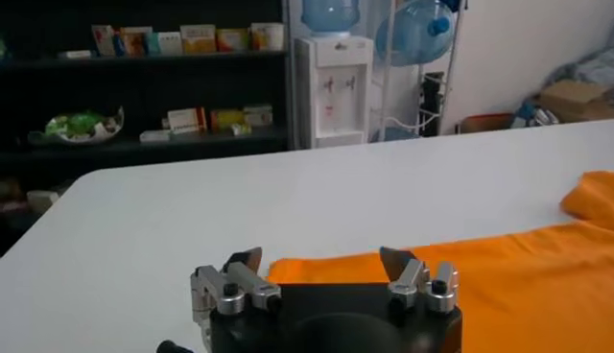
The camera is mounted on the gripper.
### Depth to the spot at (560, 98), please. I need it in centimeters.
184.2

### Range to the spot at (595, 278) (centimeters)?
26.9

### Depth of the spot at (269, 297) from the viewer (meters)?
0.150

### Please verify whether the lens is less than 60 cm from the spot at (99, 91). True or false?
False.

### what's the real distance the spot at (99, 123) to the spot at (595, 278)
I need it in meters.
1.654

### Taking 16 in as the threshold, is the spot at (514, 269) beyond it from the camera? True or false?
False.

